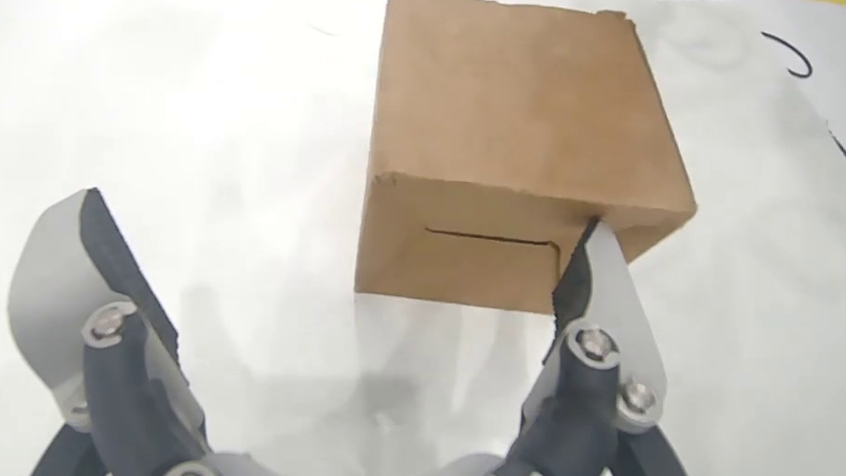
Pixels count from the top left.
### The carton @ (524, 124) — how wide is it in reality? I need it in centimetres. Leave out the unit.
8.0

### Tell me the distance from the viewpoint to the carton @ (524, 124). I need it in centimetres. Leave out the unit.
11.1

